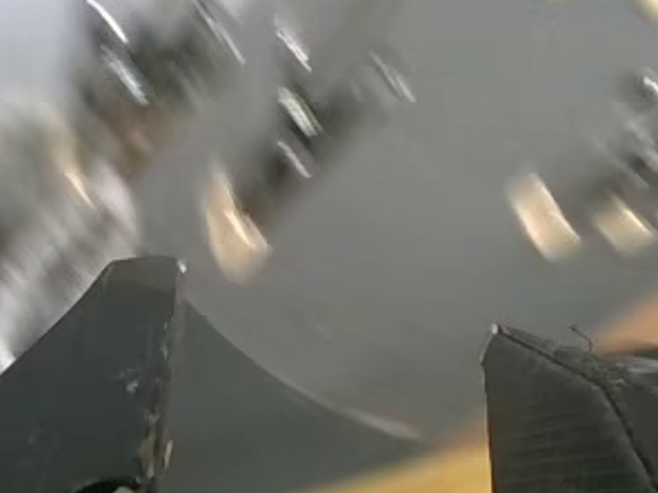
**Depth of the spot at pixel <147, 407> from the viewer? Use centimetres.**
6.8 cm

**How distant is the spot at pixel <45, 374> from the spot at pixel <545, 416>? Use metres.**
0.048 m

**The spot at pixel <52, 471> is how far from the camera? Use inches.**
2.4 in

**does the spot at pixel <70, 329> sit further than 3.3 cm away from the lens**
Yes

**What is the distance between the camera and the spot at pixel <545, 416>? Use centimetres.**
8.8 cm

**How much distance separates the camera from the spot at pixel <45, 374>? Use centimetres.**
7.1 cm

